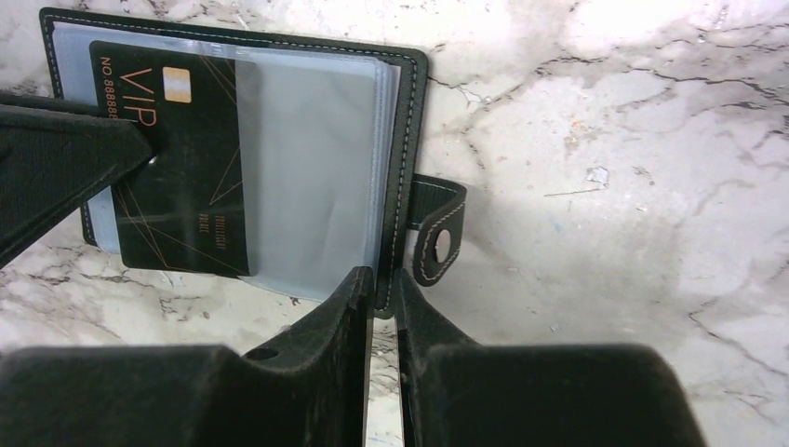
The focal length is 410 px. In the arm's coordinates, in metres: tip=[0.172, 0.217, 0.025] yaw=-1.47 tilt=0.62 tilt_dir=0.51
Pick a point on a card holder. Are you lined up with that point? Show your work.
Card holder: at (329, 101)
Going straight down, the gripper lands at: (393, 263)
Gap right in the picture ≈ -0.018 m
Gap up in the picture ≈ 0.062 m
Picture right, in the arm's axes = (cos(yaw), sin(yaw)) = (cos(-1.47), sin(-1.47)) = (0.101, -0.995)
Picture up, in the arm's axes = (-sin(yaw), cos(yaw)) = (0.995, 0.101)
Move = gap right × picture right + gap up × picture up = -0.018 × (0.101, -0.995) + 0.062 × (0.995, 0.101) = (0.060, 0.024) m
Target = tip + move = (0.172, 0.217) + (0.060, 0.024) = (0.232, 0.241) m
Distance to move = √(0.060² + 0.024²) = 0.065 m
Lined up (within 0.02 m)? 0.065 ≥ 0.02, so no
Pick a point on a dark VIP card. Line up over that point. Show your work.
Dark VIP card: at (163, 88)
Going straight down, the gripper lands at: (393, 263)
Gap right in the picture ≈ -0.075 m
Gap up in the picture ≈ 0.067 m
Picture right, in the arm's axes = (cos(yaw), sin(yaw)) = (cos(-1.47), sin(-1.47)) = (0.101, -0.995)
Picture up, in the arm's axes = (-sin(yaw), cos(yaw)) = (0.995, 0.101)
Move = gap right × picture right + gap up × picture up = -0.075 × (0.101, -0.995) + 0.067 × (0.995, 0.101) = (0.059, 0.081) m
Target = tip + move = (0.172, 0.217) + (0.059, 0.081) = (0.231, 0.298) m
Distance to move = √(0.059² + 0.081²) = 0.100 m
Lined up before moving (within 0.02 m)? 0.100 ≥ 0.02, so no
